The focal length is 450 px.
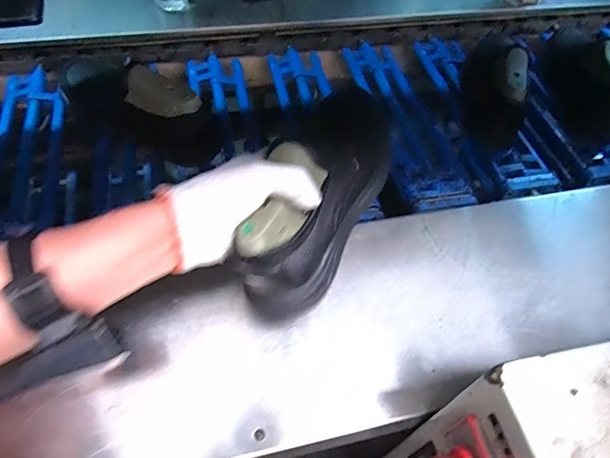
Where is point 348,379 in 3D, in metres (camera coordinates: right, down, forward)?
(0.043, 0.150, 0.445)

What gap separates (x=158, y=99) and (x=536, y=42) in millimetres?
775

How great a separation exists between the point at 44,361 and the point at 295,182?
0.228 metres

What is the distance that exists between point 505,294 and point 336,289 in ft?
0.650

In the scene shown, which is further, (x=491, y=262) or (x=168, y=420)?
(x=491, y=262)

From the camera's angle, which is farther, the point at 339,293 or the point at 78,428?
the point at 339,293

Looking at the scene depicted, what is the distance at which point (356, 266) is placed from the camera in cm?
50.9

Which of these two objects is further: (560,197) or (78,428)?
(560,197)

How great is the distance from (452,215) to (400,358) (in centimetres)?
21.0

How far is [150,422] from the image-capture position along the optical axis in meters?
0.409

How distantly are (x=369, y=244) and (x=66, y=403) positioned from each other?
0.351 metres

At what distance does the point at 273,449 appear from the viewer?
0.403 metres

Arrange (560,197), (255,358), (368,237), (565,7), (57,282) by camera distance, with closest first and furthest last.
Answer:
(57,282), (255,358), (368,237), (560,197), (565,7)

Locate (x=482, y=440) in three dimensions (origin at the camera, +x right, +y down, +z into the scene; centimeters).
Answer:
(12.5, 15.0, 31.5)

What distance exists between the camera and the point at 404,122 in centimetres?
73.1

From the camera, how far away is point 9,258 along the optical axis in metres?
0.315

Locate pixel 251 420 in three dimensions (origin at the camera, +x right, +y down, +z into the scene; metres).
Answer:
(-0.050, 0.179, 0.415)

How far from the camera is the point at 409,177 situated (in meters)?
0.641

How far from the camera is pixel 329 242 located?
406 millimetres

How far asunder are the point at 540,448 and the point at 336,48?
0.770 metres

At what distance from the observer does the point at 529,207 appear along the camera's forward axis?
1.948 feet

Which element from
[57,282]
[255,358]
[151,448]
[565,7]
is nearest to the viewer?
[57,282]

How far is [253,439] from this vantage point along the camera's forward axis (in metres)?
0.406
